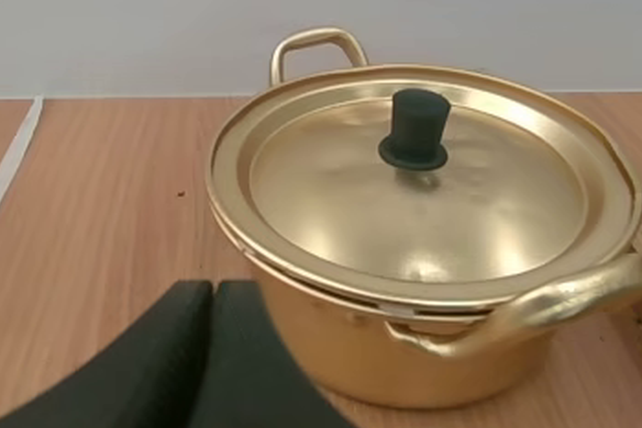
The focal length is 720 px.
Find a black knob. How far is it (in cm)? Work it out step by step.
Position in the image: (413, 127)
Edges: (411, 169), (417, 89)
Size in the image = √((417 − 411)² + (169 − 89)²) = 80 px
True size ≈ 3.2 cm
Depth = focal length × true size ÷ size in the image = 720 × 3.2 ÷ 80 = 28.8 cm
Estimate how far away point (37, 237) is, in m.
0.366
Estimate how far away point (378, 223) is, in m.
0.257
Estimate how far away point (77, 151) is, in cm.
43.9
